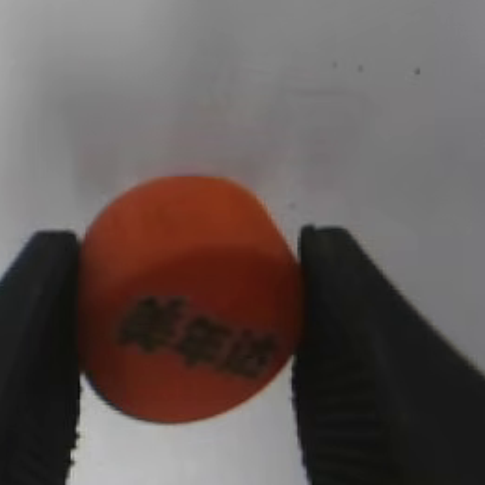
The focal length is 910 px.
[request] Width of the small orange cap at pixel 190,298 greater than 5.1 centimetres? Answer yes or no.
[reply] no
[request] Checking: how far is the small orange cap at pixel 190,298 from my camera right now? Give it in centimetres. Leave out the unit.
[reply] 10.4
